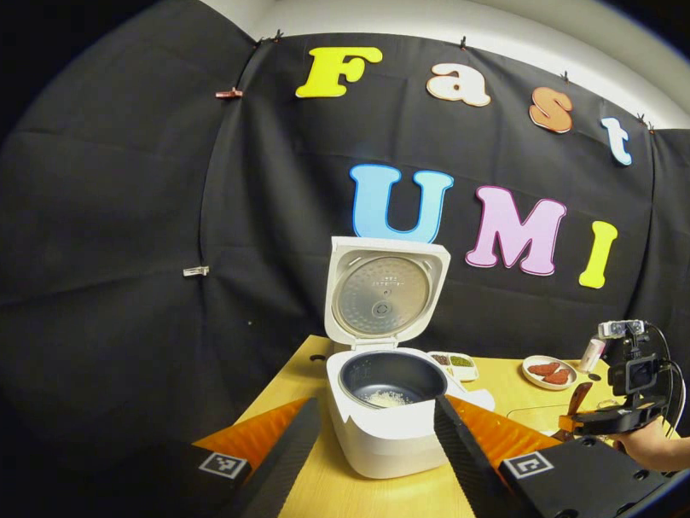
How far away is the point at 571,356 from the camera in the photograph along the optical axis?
76.7cm

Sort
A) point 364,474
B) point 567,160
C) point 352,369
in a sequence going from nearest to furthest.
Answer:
1. point 364,474
2. point 352,369
3. point 567,160

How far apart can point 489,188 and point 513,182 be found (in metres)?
0.094

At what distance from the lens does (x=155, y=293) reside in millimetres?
670

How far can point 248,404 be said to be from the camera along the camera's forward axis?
37.19 inches

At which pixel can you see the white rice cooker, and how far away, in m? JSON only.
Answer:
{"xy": [384, 438], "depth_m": 0.265}

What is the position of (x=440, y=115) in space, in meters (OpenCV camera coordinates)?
(0.305, -0.559, 0.764)

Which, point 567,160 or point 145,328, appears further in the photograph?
point 567,160

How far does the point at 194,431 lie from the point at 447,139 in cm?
150.0

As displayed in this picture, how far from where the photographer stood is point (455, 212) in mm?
815

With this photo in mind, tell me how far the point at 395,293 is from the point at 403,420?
0.941ft

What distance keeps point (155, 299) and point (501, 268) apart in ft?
3.641

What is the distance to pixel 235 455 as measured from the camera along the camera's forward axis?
7.2 cm

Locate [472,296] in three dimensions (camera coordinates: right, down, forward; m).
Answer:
(0.425, 0.140, 0.835)

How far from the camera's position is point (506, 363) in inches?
29.04

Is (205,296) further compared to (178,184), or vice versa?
(205,296)

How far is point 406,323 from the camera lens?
0.565m

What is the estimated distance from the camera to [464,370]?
68.9cm
